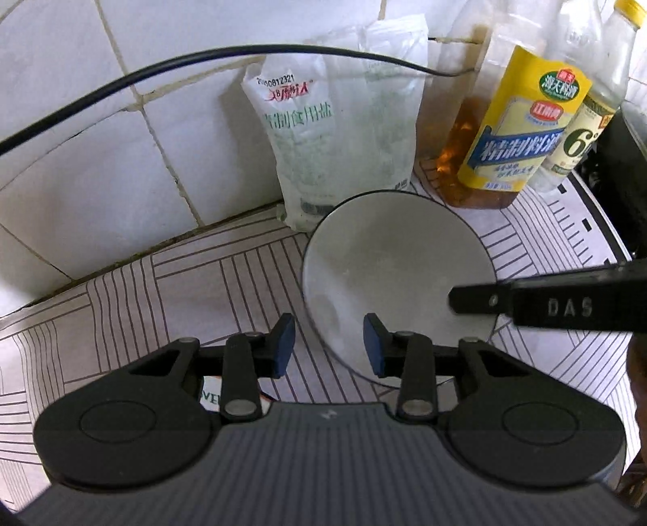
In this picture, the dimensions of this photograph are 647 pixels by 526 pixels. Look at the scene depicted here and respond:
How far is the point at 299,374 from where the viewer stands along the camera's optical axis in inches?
7.54

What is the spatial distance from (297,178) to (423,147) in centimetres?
15.3

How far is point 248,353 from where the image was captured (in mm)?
85

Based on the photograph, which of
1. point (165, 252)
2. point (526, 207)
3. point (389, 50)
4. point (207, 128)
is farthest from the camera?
point (526, 207)

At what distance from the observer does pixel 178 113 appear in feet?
0.478

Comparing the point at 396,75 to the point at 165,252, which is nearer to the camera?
the point at 396,75

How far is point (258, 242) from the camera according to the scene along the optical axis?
235mm

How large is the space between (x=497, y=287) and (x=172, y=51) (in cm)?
20.3

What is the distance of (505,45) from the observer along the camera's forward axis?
144mm

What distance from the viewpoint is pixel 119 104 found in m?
0.120

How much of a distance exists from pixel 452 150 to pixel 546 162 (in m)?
0.117

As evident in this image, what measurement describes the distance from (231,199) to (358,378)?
0.165 meters

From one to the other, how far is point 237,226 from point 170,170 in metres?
0.078

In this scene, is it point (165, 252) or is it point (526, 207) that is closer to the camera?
point (165, 252)

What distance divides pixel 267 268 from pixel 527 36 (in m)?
0.258

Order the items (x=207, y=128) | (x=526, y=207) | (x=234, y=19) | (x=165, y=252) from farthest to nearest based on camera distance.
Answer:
(x=526, y=207)
(x=165, y=252)
(x=207, y=128)
(x=234, y=19)

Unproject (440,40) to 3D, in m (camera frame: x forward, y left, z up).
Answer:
(0.164, -0.081, 0.151)

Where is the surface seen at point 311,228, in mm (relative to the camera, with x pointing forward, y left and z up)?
(225, 11, 19)

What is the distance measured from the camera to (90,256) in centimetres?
19.9

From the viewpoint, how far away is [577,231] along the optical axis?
253mm

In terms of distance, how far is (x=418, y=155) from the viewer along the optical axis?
0.274 m

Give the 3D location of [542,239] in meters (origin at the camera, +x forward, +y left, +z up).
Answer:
(0.246, -0.217, 0.014)

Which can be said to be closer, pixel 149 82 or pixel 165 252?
pixel 149 82
